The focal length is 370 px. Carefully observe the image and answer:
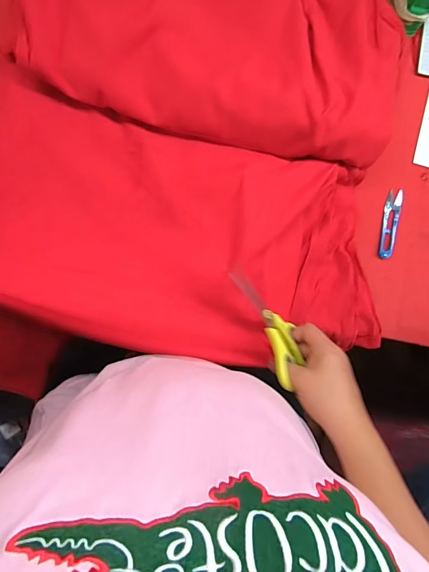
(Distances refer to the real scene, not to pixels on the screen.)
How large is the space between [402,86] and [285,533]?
601mm

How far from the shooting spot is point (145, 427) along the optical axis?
0.30 meters

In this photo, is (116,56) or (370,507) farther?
(116,56)

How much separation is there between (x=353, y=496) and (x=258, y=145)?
385 mm

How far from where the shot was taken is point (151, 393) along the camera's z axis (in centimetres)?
35.9

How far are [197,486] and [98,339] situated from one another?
249mm

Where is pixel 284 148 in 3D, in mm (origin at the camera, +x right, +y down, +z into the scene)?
(92, -182, 469)

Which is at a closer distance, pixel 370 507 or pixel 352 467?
pixel 370 507

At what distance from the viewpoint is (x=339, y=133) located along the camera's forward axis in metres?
0.44

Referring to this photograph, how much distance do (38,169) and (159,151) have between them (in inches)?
5.87

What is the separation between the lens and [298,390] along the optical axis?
1.491ft

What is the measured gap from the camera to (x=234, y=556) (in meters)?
0.21

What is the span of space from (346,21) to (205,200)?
28.8 cm

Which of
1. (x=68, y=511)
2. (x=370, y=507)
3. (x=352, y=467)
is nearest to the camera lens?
(x=68, y=511)

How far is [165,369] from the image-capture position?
0.42 meters

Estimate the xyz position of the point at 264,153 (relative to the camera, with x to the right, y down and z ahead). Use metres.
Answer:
(0.066, -0.176, 0.476)

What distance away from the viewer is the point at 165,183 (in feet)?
1.58

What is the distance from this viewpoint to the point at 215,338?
1.615ft

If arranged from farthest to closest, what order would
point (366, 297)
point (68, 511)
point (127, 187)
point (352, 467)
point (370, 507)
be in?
point (366, 297) → point (127, 187) → point (352, 467) → point (370, 507) → point (68, 511)

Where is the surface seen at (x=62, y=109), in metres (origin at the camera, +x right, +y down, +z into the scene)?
(-0.192, -0.223, 0.453)

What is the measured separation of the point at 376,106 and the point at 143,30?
303 millimetres

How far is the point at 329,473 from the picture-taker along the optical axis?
269 millimetres
